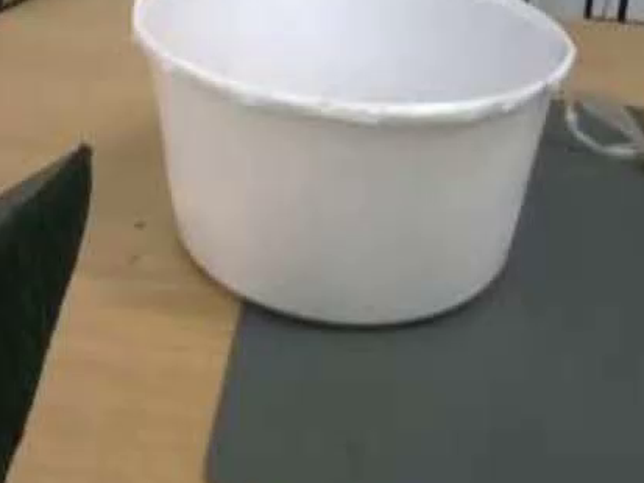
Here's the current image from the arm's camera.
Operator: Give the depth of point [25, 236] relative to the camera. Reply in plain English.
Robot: The depth is 4.0 in.
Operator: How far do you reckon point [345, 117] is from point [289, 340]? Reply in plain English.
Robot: 3.6 in
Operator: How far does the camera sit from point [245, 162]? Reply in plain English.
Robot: The camera is 12.8 in from point [245, 162].
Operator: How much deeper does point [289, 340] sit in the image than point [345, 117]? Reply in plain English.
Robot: Approximately 2.1 in.
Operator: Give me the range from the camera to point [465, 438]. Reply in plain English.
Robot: The depth is 12.2 in.
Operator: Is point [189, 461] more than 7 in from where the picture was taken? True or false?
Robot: true
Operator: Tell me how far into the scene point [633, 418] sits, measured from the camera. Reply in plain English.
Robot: I'd estimate 12.8 in.
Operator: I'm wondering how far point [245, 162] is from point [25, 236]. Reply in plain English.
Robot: ~8.8 in
